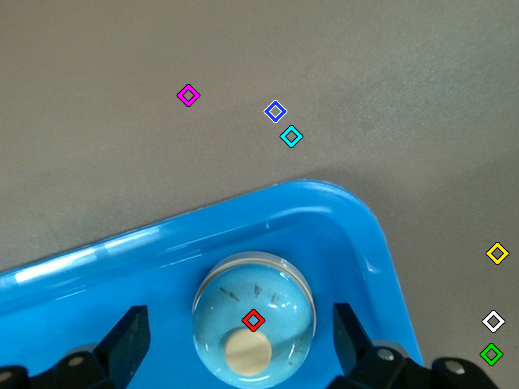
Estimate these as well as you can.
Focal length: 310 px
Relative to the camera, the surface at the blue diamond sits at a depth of 170 millimeters.
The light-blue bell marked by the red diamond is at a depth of 137 millimeters.
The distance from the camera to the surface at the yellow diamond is 168 millimeters.
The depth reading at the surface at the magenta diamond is 172 millimeters.
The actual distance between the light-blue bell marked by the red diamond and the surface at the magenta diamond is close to 121 millimeters.
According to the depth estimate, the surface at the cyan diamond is 170 millimeters from the camera.
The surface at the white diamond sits 170 millimeters from the camera.
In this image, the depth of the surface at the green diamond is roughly 172 millimeters.
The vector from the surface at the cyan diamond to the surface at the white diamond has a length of 150 millimeters.
